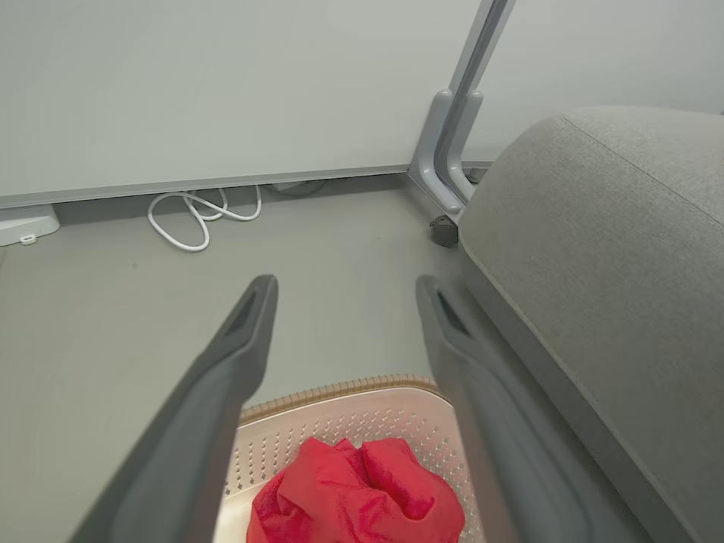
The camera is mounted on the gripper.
quick q: the spot at pixel (222, 77) farther from cam than the spot at pixel (389, 421)?
[a] Yes
[b] No
a
Give the depth of the spot at pixel (536, 93) relative to the camera.
[a] 79 centimeters
[b] 56 centimeters
[c] 40 centimeters
a
How far does the spot at pixel (406, 427) lie from the point of view of this shot?
[a] 74 centimeters
[b] 145 centimeters
[c] 38 centimeters
[d] 20 centimeters
c
Which of these two is further from the camera: the spot at pixel (642, 344), the spot at pixel (157, 335)?
[a] the spot at pixel (642, 344)
[b] the spot at pixel (157, 335)
b
What depth would a depth sensor at the camera report for the spot at pixel (624, 284)?
[a] 62 centimeters
[b] 36 centimeters
b
The spot at pixel (389, 421) is how far from the spot at pixel (642, 344)?
[a] 26 centimeters
[b] 16 centimeters
[c] 42 centimeters
a
